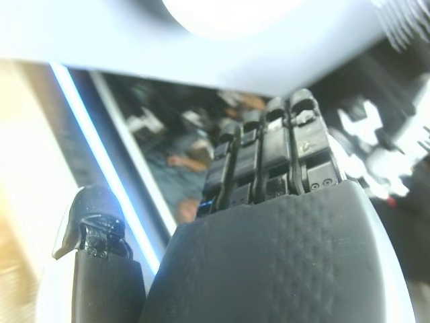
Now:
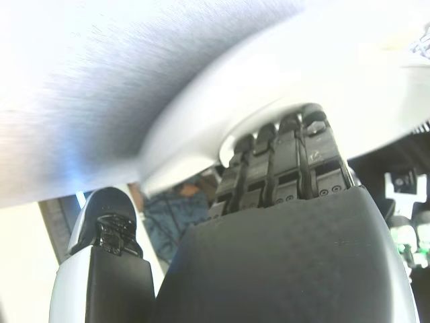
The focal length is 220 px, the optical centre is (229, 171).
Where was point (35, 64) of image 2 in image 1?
out of view
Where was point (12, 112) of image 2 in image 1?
out of view
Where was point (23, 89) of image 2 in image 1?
out of view
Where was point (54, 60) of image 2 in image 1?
out of view
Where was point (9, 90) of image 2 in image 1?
out of view
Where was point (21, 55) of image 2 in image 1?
out of view
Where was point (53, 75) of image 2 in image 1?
out of view
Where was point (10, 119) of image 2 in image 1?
out of view
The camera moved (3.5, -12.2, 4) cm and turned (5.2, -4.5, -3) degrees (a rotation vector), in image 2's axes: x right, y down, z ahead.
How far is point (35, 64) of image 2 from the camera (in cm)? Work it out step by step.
In image 1: out of view, so can't triangulate
Depth ≈ 8.3 cm
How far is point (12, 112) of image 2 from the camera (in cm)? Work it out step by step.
In image 1: out of view, so can't triangulate
Depth ≈ 9.8 cm
